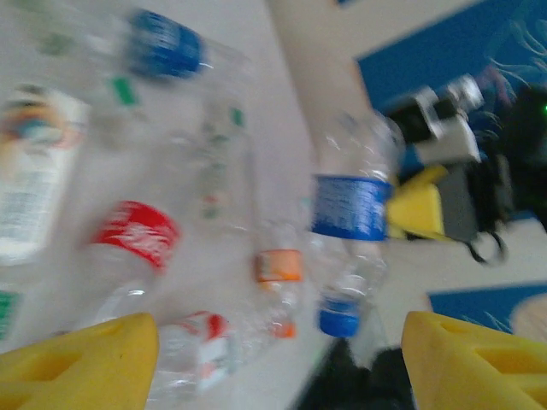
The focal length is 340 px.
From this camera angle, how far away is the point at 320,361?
554 mm

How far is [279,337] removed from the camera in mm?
477

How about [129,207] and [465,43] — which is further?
[465,43]

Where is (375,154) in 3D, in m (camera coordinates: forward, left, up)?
(0.227, -0.069, 0.034)

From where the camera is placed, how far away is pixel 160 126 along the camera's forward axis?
0.39m

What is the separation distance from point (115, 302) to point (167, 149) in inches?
7.43

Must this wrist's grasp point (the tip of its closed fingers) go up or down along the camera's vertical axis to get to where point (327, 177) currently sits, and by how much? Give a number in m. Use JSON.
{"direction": "up", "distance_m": 0.053}

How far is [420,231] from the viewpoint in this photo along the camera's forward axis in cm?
23.4

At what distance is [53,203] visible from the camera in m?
0.22

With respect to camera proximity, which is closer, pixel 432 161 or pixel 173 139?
pixel 432 161

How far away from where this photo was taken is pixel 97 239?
26.3 cm

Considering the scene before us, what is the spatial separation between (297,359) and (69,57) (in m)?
0.47

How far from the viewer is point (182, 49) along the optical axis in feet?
1.19

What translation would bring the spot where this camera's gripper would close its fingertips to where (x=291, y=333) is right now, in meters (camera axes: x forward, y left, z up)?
(0.404, -0.024, -0.157)

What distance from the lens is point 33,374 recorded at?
0.07m

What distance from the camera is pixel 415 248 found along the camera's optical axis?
74.7cm

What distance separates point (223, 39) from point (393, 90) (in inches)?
14.29

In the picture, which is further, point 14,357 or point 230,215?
point 230,215

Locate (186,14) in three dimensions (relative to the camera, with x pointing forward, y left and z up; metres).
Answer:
(0.479, 0.125, 0.273)

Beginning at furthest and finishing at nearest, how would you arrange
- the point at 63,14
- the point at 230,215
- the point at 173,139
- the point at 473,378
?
the point at 230,215 → the point at 173,139 → the point at 63,14 → the point at 473,378

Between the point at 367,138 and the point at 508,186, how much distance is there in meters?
0.13

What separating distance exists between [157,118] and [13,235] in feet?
0.74

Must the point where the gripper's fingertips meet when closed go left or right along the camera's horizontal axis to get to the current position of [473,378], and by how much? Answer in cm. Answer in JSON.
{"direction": "right", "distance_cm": 3.6}

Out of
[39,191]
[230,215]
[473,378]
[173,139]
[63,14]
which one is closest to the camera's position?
[473,378]

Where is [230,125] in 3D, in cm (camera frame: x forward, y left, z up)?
(50.2, 6.5, 11.7)

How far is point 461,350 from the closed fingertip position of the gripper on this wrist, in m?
0.04

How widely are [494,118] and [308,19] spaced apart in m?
0.43
